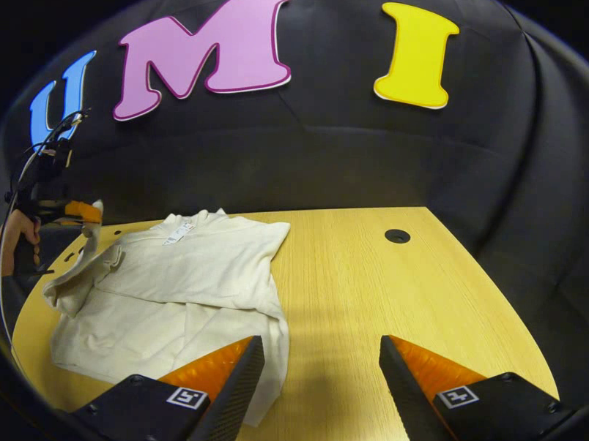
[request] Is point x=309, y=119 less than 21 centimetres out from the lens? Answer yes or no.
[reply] no
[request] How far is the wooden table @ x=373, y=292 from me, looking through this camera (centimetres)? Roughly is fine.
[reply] Estimated at 34 centimetres.
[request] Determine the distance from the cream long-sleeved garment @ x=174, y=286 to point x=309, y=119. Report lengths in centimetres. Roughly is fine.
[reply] The distance is about 43 centimetres.
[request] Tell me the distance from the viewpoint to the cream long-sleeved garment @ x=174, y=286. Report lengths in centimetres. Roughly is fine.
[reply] It's roughly 37 centimetres from the lens.
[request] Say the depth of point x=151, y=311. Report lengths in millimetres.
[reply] Close to 308 millimetres.
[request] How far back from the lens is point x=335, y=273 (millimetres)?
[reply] It's 388 millimetres away.
